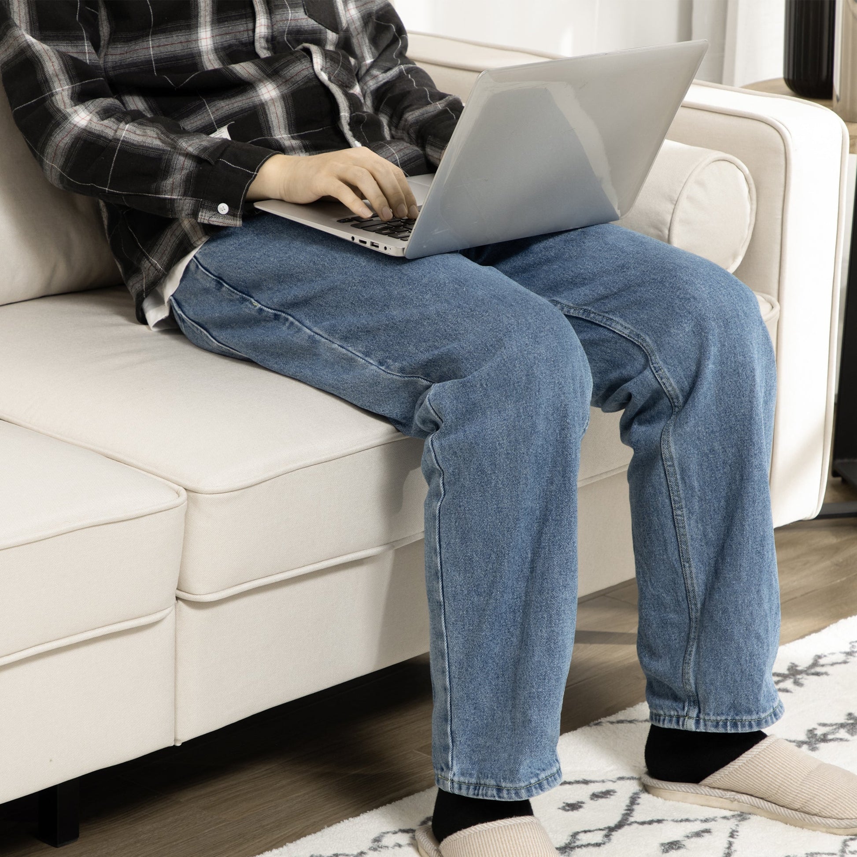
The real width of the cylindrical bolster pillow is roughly 0.14 m.
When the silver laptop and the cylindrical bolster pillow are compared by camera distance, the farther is the cylindrical bolster pillow.
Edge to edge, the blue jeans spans 0.43 m.
